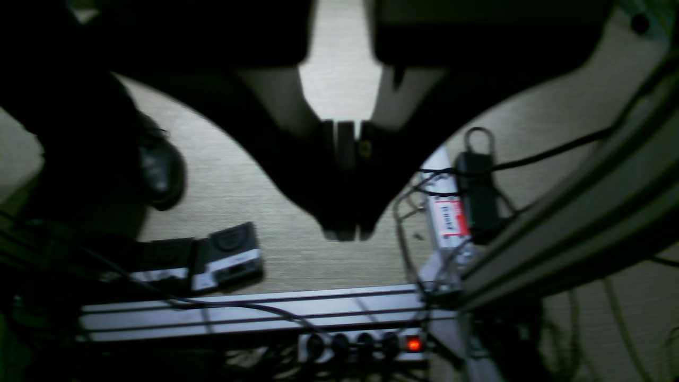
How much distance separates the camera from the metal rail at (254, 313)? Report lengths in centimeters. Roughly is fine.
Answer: 47 cm
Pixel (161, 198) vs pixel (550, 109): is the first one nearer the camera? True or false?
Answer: true
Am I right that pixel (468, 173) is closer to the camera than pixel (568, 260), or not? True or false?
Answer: false
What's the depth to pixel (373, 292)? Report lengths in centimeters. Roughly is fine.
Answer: 48 cm
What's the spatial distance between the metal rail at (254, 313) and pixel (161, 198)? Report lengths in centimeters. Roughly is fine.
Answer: 34 cm
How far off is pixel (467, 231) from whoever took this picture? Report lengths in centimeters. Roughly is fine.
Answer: 53 cm
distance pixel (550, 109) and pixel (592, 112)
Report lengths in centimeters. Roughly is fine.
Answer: 11 cm
